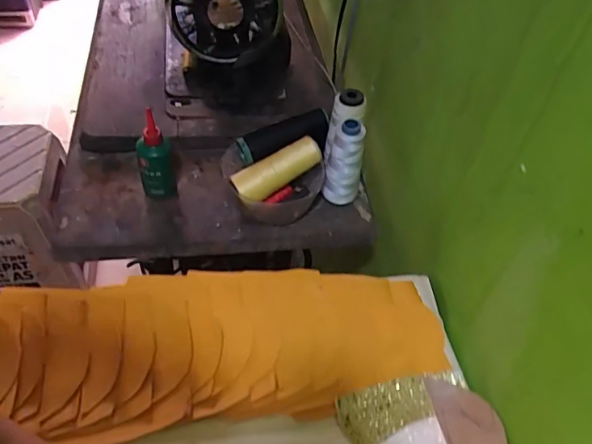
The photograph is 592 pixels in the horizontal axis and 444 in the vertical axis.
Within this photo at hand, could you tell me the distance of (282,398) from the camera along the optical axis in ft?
1.583

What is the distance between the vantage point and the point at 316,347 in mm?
511

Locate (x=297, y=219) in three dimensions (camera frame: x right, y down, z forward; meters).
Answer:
(0.002, -0.003, 0.646)

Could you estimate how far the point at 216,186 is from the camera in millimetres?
662

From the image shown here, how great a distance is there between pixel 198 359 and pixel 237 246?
17.2cm

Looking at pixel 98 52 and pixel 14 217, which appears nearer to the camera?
pixel 98 52

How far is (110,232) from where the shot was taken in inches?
24.04

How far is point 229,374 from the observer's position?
1.597 ft

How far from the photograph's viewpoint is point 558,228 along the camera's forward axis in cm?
37.8

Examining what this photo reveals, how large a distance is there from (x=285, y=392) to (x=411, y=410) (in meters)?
0.120

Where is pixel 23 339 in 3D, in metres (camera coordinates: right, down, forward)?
(-0.262, 0.113, 0.497)

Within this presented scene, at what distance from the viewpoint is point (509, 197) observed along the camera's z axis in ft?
1.468

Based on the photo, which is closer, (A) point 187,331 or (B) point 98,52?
(A) point 187,331

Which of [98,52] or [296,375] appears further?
[98,52]

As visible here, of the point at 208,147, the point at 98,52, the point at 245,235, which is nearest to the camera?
the point at 245,235

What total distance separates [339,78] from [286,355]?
1.703 feet

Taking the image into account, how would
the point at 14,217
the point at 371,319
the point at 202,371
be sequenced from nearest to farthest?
the point at 202,371, the point at 371,319, the point at 14,217

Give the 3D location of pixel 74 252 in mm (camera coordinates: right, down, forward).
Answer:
(-258, 36, 604)

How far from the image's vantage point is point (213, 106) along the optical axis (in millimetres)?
780

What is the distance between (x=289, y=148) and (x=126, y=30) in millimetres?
478

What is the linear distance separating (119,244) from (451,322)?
0.385 m

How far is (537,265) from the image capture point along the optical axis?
1.336 ft

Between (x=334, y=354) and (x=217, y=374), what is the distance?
0.378 feet
